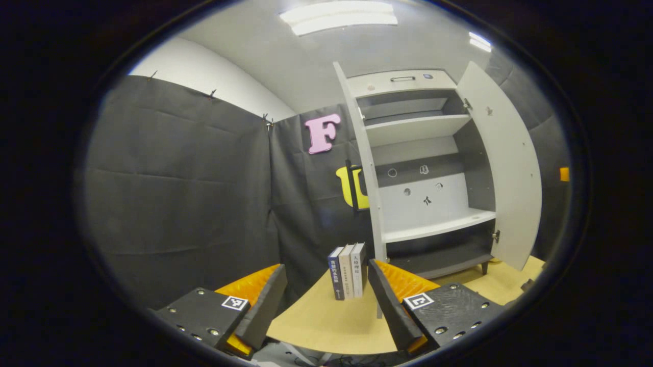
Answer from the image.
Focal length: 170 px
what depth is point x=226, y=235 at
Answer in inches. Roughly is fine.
28 inches.
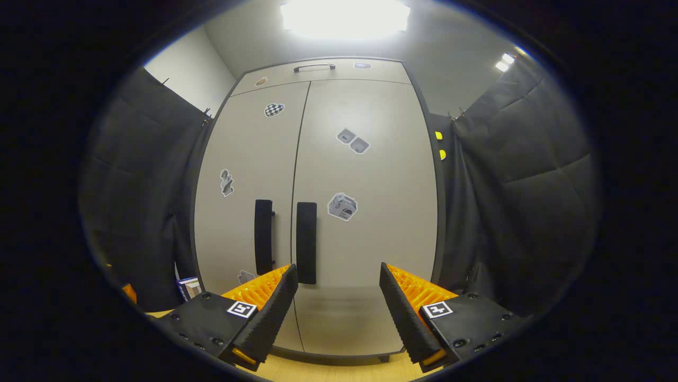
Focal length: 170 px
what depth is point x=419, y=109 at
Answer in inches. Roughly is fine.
11 inches.
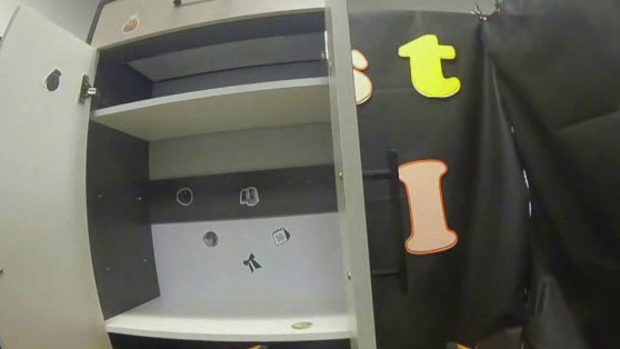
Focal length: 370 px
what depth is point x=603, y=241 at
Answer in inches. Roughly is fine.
23 inches.
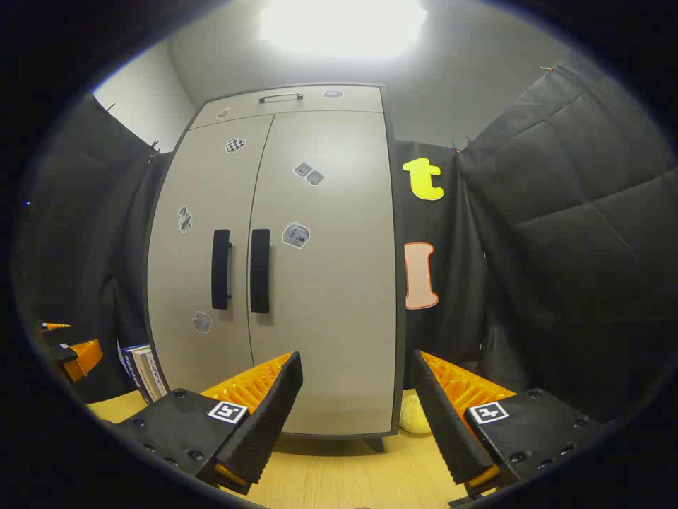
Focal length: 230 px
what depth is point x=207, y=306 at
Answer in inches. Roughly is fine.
13 inches.
